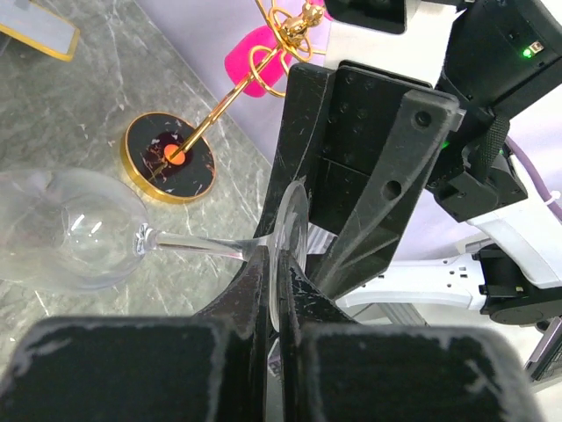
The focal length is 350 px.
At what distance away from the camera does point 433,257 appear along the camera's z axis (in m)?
0.788

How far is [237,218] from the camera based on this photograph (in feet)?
2.027

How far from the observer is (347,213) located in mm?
210

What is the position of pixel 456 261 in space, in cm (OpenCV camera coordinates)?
(23.7, 6.5, 46.0)

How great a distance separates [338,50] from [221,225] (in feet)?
1.444

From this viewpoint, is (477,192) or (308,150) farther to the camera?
(477,192)

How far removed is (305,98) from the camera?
17.1cm

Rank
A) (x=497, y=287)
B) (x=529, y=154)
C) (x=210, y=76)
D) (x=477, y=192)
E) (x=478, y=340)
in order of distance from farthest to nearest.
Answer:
(x=210, y=76)
(x=529, y=154)
(x=497, y=287)
(x=477, y=192)
(x=478, y=340)

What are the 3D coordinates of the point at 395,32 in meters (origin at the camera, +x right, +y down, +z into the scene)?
(0.054, -0.085, 0.160)

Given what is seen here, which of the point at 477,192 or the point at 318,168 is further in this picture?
the point at 477,192

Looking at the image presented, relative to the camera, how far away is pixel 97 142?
48.5 centimetres

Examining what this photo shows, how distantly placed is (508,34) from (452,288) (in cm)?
34.0

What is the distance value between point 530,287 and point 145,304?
0.475m

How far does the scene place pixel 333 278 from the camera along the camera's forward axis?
6.57 inches

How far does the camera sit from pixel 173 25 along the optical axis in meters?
0.687

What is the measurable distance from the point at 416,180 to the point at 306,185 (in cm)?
5.8

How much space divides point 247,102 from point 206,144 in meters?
0.174

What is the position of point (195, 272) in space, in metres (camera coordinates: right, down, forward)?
(-0.128, 0.090, 0.519)

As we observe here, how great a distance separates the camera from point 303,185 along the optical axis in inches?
7.27

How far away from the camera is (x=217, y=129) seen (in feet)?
2.186

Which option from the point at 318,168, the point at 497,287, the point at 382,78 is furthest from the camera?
the point at 497,287

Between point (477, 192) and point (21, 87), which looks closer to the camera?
point (477, 192)

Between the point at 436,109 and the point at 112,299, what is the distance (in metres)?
0.421
